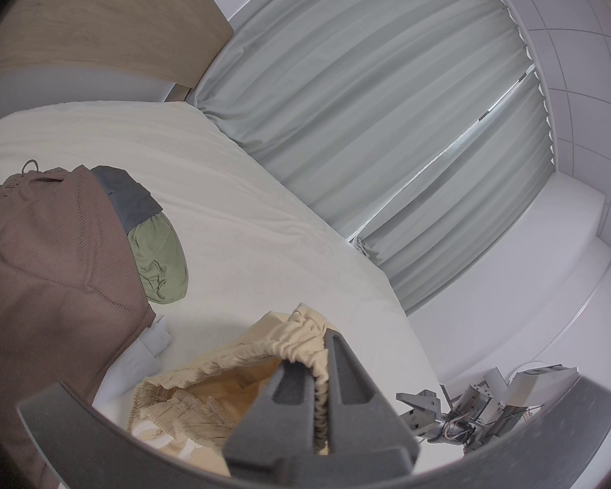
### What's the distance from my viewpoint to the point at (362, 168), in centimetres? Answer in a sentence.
The photo places the point at (362, 168) at a depth of 111.9 cm.

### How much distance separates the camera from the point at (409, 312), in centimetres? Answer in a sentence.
In camera coordinates, the point at (409, 312) has a depth of 195.9 cm.

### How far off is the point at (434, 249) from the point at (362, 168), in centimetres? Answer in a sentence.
The distance separating the point at (362, 168) and the point at (434, 249) is roughly 108.3 cm.

